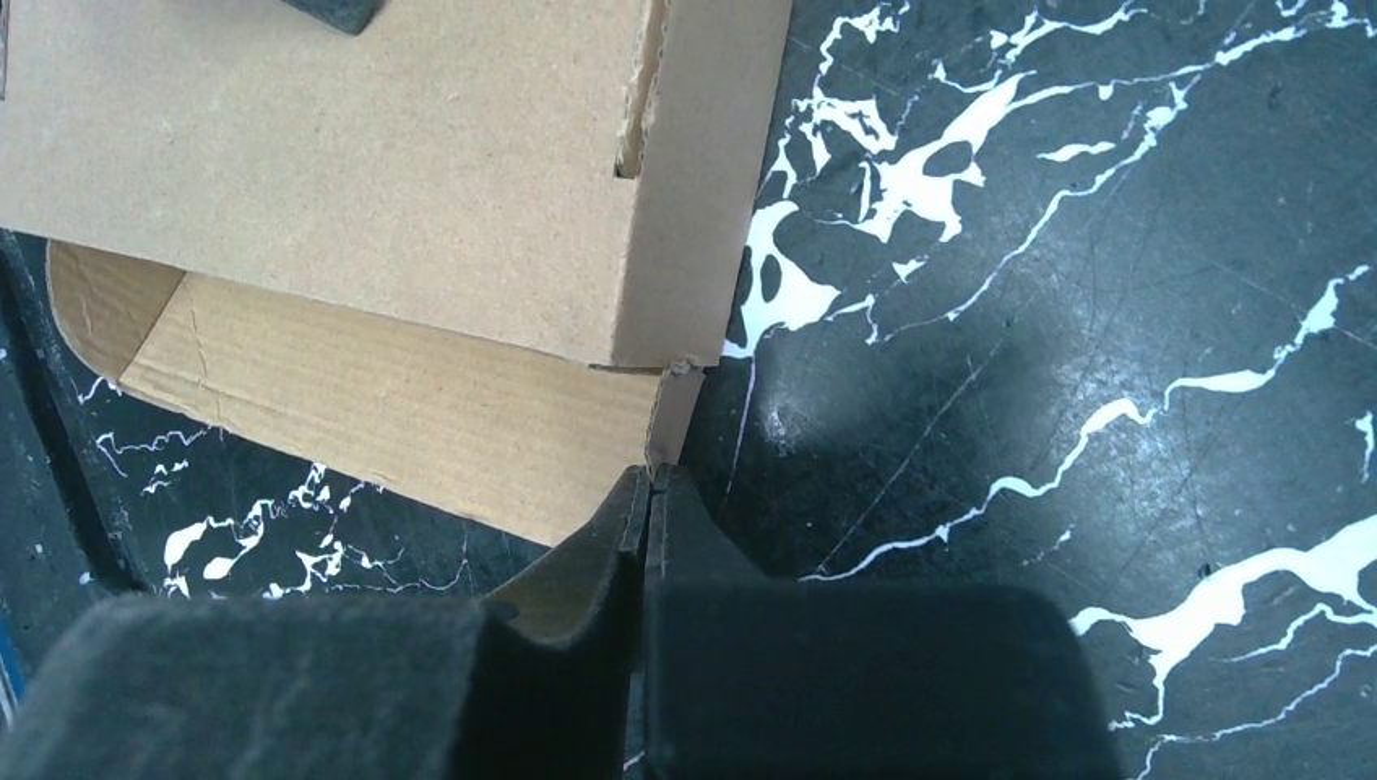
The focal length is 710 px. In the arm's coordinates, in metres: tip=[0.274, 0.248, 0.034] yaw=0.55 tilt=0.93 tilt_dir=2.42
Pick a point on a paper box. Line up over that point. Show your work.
Paper box: pixel (374, 163)
Going straight down, the gripper lands at: (684, 471)
Gap right in the image ≈ -0.042 m
Gap up in the image ≈ 0.062 m
Image right, in the arm's axes = (cos(yaw), sin(yaw)) = (cos(0.55), sin(0.55)) = (0.853, 0.523)
Image up, in the arm's axes = (-sin(yaw), cos(yaw)) = (-0.523, 0.853)
Move = gap right × image right + gap up × image up = -0.042 × (0.853, 0.523) + 0.062 × (-0.523, 0.853) = (-0.068, 0.031) m
New position = tip + move = (0.274, 0.248) + (-0.068, 0.031) = (0.206, 0.279) m
Distance to move = √((-0.068)² + 0.031²) = 0.075 m
Lined up already (within 0.02 m)? 0.075 ≥ 0.02, so no
